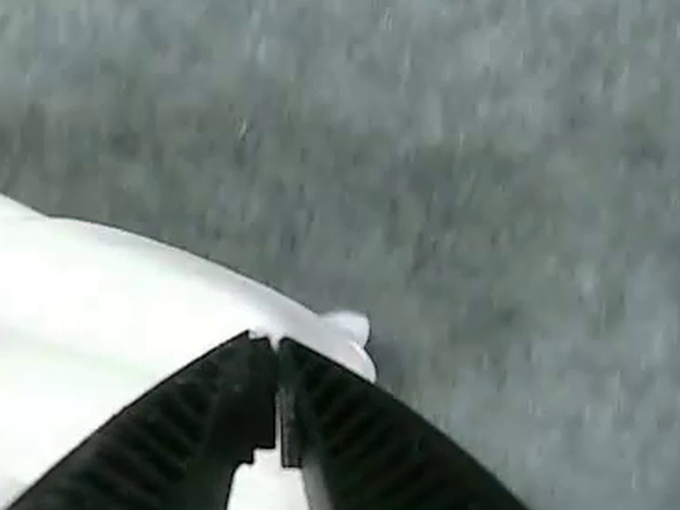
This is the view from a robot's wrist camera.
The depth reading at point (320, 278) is 236 millimetres.
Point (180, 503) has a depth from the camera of 95 millimetres.
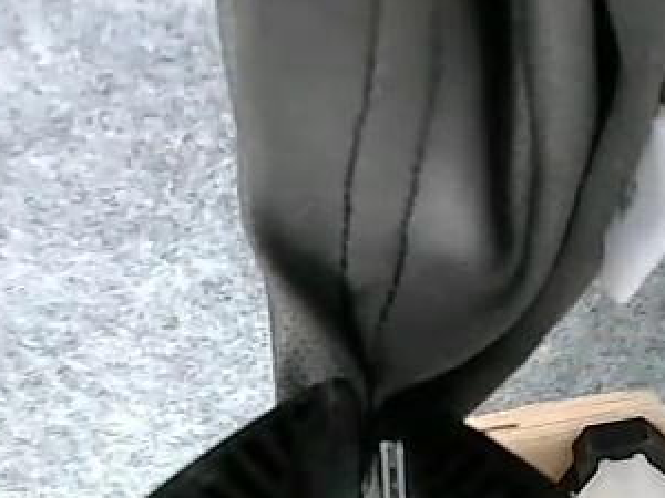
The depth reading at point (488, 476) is 110 millimetres.
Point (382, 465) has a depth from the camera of 128 millimetres.
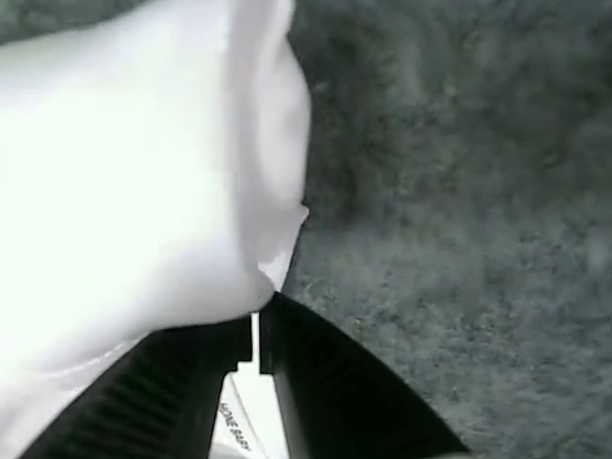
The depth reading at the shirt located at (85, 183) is 124 millimetres.
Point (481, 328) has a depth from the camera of 151 millimetres.
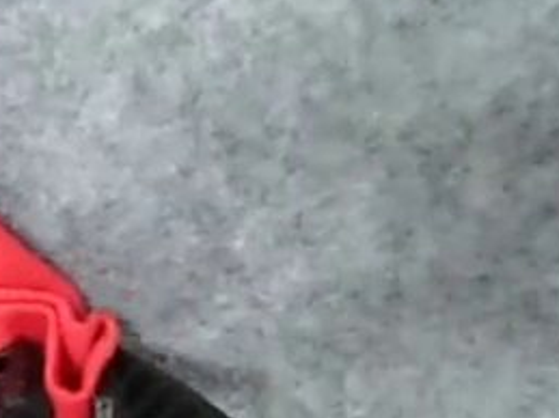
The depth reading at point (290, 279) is 115 millimetres.
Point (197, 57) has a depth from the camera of 101 millimetres.
